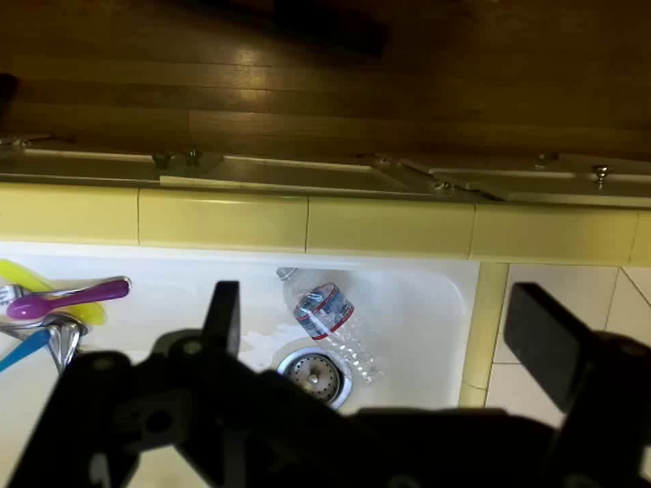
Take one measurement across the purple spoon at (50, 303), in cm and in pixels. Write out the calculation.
True span ≈ 16.2 cm
Edge pixels: (7, 311), (128, 290)
Span in the image = √((128 - 7)² + (311 - 290)²) = 123 px
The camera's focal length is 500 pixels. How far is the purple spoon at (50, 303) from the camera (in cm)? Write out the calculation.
Depth = focal length · true span / span in the image = 500 · 16.2 / 123 = 65.9 cm
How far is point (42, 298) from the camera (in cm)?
65.9
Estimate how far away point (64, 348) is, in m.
0.681
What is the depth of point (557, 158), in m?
1.284
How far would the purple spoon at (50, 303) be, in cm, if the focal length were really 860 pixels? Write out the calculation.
Depth = focal length · true span / span in the image = 860 · 16.2 / 123 = 113.3 cm
